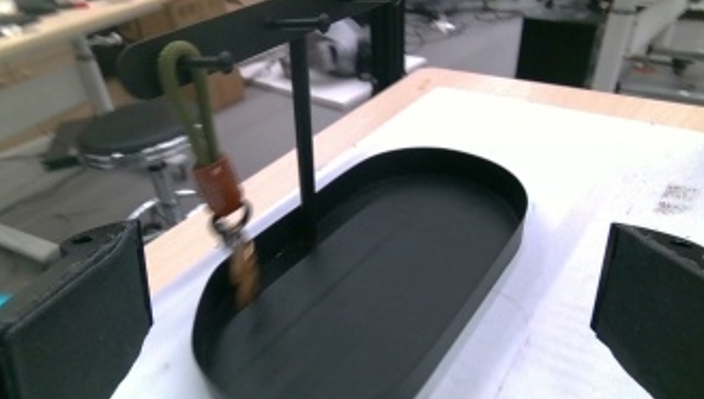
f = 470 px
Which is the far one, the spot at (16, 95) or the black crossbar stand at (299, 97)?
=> The spot at (16, 95)
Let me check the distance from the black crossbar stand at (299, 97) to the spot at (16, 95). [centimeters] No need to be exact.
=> 164 cm
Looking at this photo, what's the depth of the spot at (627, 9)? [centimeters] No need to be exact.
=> 117 cm
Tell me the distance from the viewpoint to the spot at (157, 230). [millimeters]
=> 1396 mm
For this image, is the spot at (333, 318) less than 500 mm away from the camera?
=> Yes
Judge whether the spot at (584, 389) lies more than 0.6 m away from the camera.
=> No
